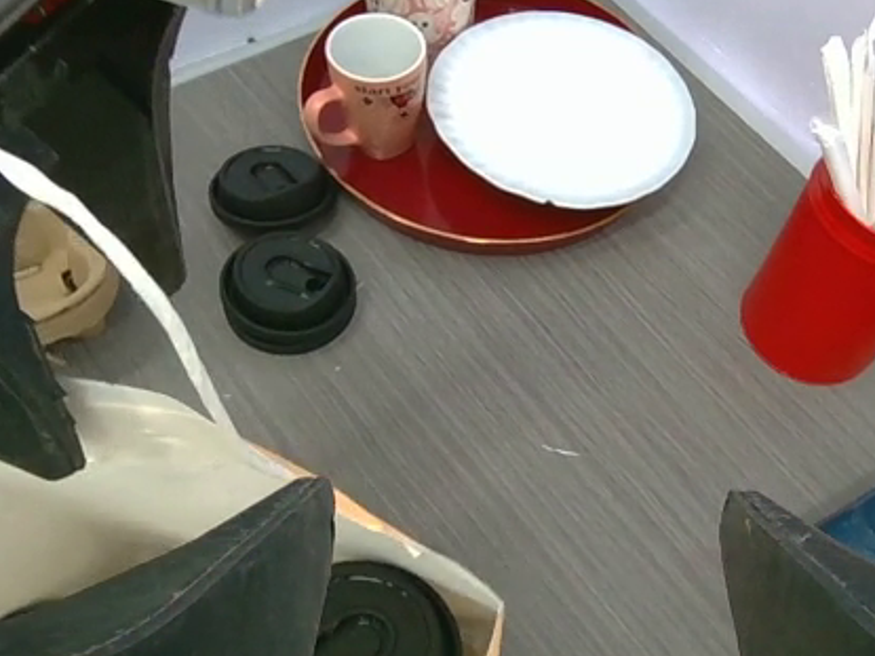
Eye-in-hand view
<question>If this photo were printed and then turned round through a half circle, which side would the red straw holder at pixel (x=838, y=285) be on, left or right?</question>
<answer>left</answer>
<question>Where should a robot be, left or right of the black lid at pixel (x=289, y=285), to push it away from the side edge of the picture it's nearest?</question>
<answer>left</answer>
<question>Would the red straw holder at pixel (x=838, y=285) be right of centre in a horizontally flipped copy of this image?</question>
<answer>no</answer>
